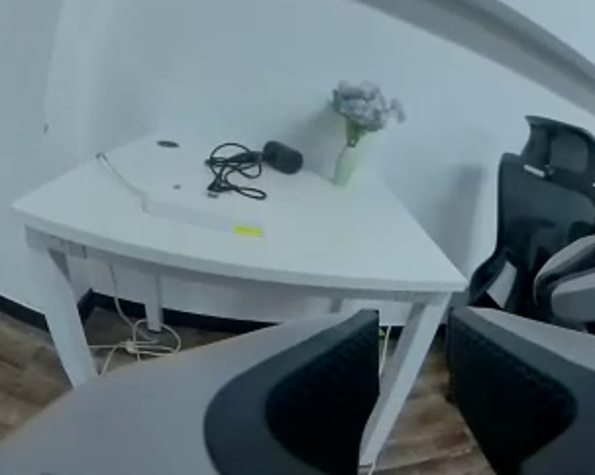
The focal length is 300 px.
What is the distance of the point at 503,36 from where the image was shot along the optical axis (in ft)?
2.512

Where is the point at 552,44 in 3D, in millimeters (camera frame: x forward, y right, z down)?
(678, 938, -728)

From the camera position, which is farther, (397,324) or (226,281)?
(397,324)

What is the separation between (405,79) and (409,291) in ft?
2.447

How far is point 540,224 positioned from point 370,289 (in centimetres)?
69.0

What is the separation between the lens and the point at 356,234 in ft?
2.137

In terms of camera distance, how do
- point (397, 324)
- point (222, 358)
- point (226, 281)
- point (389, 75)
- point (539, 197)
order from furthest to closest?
point (397, 324), point (389, 75), point (539, 197), point (226, 281), point (222, 358)

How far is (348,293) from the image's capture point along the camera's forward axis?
0.538 m

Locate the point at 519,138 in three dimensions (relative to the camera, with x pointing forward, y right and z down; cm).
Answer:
(95.9, 91.6, -39.2)

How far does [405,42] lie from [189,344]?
56.40 inches

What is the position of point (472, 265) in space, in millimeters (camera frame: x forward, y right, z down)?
(1252, 791, 172)

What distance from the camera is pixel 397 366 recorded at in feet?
2.305

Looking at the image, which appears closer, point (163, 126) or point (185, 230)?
point (185, 230)

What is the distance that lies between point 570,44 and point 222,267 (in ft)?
4.338

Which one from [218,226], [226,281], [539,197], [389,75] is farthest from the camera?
[389,75]

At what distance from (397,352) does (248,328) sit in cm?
81.9

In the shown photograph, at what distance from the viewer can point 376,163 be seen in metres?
1.026

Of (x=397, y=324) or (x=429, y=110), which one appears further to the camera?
(x=397, y=324)

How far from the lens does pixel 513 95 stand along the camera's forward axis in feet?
2.869

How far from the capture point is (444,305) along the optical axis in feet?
1.934

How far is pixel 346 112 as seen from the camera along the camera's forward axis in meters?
0.753

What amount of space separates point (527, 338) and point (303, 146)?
0.988 m

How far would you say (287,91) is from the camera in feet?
3.013
